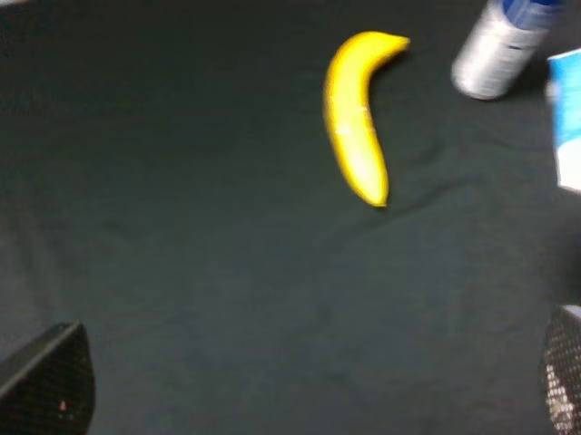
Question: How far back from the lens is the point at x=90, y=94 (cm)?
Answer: about 49.5 cm

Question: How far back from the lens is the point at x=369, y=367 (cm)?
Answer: about 44.8 cm

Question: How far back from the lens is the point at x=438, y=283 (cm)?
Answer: about 48.4 cm

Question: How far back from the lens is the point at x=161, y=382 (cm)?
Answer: about 42.0 cm

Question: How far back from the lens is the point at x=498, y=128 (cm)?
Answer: about 55.5 cm

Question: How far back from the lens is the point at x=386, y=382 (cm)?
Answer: about 44.5 cm

